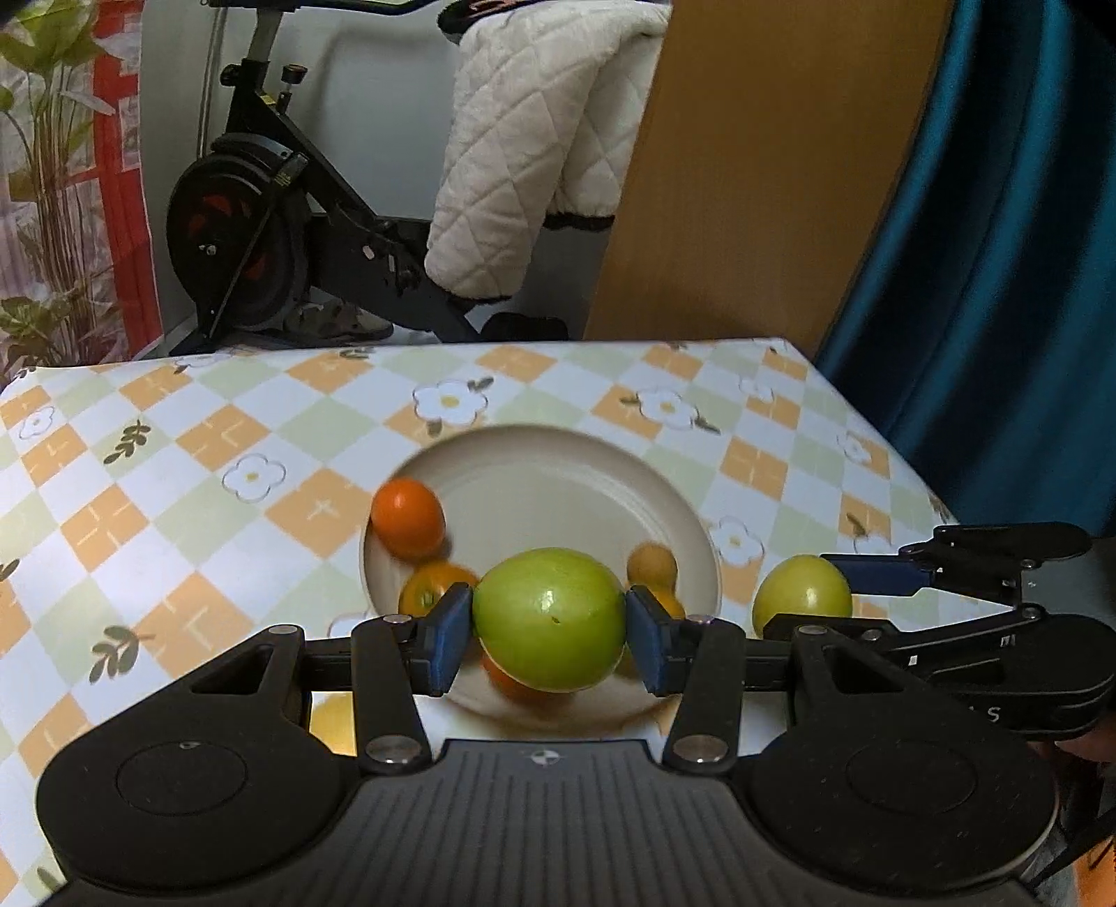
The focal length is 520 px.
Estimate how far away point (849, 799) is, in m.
0.043
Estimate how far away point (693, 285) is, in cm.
60.6
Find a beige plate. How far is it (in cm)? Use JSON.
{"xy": [513, 489], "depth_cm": 32.4}
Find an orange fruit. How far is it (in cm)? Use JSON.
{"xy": [409, 521], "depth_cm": 25.5}
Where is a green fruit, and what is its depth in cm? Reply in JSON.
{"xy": [548, 609], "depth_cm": 14.2}
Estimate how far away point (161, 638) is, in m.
0.210
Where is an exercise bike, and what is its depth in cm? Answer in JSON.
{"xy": [250, 243], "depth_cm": 94.1}
